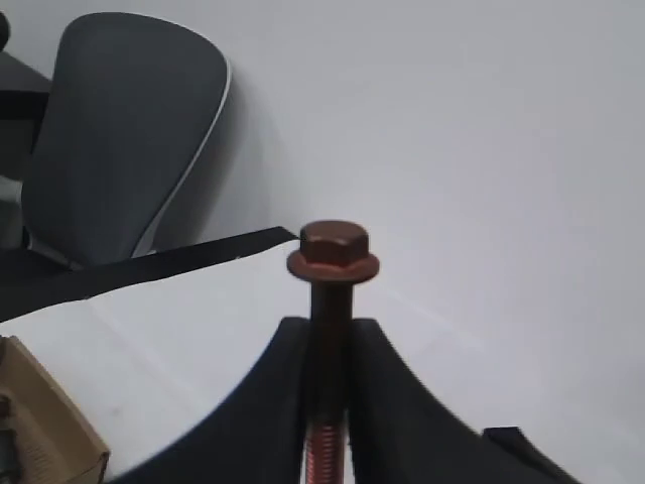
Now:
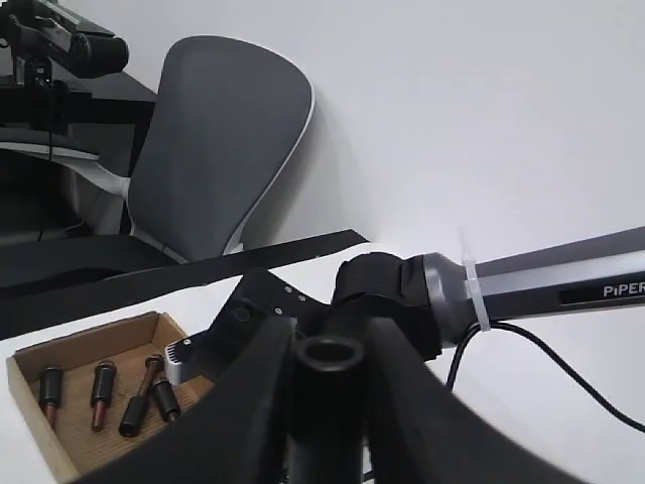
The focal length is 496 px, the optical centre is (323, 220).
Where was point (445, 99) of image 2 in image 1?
[377, 69]
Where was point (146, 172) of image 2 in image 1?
[41, 173]
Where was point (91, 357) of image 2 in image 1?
out of view
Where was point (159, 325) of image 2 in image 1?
[7, 354]
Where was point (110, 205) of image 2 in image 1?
[11, 216]
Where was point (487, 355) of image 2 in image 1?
[437, 359]
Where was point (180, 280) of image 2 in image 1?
[53, 294]
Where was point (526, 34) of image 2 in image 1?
out of view
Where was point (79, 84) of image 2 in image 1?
out of view
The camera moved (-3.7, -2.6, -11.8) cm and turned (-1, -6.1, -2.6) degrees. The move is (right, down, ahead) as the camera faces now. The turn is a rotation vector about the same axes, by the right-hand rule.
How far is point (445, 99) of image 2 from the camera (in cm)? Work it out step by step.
In image 1: (377, 69)
Lens distortion: small
With the camera's turn undone = (377, 69) rotated by (1, 6.1, 2.6) degrees = (439, 61)
Disparity in y = 61 - 99 = -38 px
Pixels from centre = 61 - 220 = -159 px
Depth = (focal length * move down - pixels from centre * move ahead) / disparity = (496 * (-2.6) - (-159) * (-11.8)) / (-38) = (-1289.6 - 1876.2) / (-38) = -3165.8 / (-38) = 83.3 cm
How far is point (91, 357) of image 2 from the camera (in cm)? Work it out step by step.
In image 1: out of view, so can't triangulate
Depth by eye: about 51.6 cm
